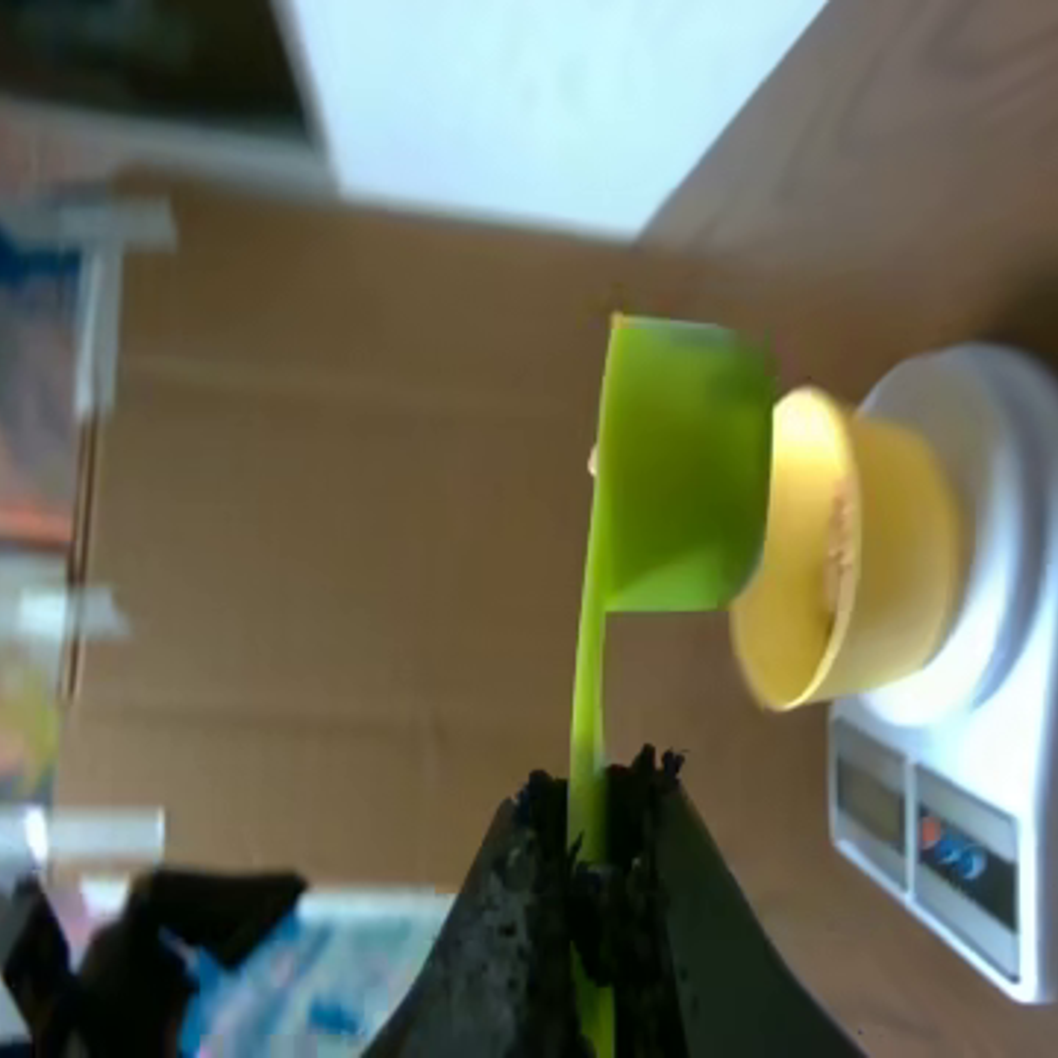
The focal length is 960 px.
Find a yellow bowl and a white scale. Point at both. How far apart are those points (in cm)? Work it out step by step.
Yellow bowl: at (841, 627), depth ≈ 31.0 cm
White scale: at (959, 745), depth ≈ 34.0 cm
Difference across the image ≈ 6.9 cm
Depth difference = 34.0 - 31.0 = 3.0 cm
Total distance = √(difference across the image² + depth difference²) = √(6.9² + 3.0²) = 7.5 cm
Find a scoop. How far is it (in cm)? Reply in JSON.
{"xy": [683, 424], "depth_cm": 12.2}
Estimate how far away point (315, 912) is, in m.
1.121
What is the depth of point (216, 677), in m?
1.098
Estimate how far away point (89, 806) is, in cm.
108.4
